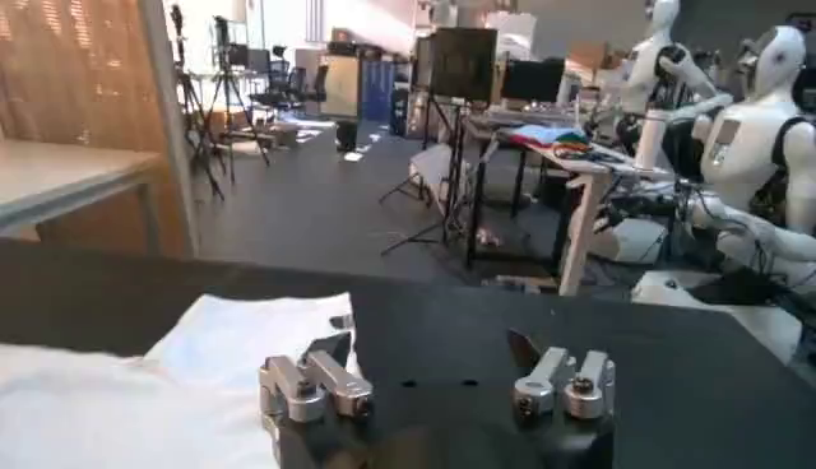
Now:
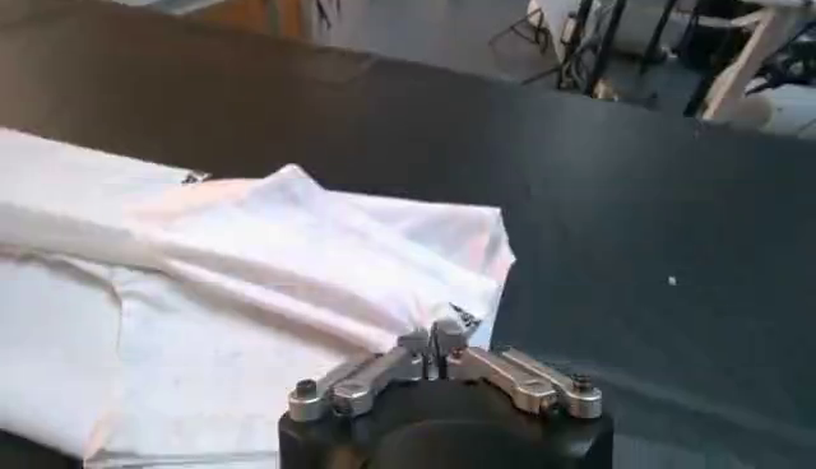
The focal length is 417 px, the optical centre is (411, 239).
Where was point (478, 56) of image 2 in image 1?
[370, 215]
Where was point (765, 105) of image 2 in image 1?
[612, 238]
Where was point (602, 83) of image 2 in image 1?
[482, 229]
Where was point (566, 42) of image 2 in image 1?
[444, 200]
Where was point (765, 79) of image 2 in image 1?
[605, 220]
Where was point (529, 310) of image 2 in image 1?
out of view
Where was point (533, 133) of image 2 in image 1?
[403, 337]
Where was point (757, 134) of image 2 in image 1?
[603, 303]
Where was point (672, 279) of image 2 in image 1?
out of view
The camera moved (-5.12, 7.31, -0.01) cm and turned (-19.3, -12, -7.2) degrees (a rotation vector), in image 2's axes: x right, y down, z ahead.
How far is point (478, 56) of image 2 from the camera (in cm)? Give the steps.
In image 1: (370, 215)
Lens distortion: small
With the camera's turn undone = (370, 215) rotated by (19.3, 12, 7.2) degrees = (472, 65)
Disparity in y = 65 - 56 = 9 px, too small to triangulate
Estimated depth ≈ 294.0 cm
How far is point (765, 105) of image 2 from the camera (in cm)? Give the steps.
In image 1: (612, 238)
Lens distortion: small
With the camera's turn undone = (612, 238) rotated by (19.3, 12, 7.2) degrees = (757, 119)
Disparity in y = 119 - 105 = 14 px
Pixels from centre = 119 - 239 = -120 px
Depth = (focal length × move down - pixels from centre × move ahead) / disparity = (417 × 7.31 - (-120) × (-0.01)) / 14 = (3048.27 - 1.2) / 14 = 3047.07 / 14 = 217.6 cm
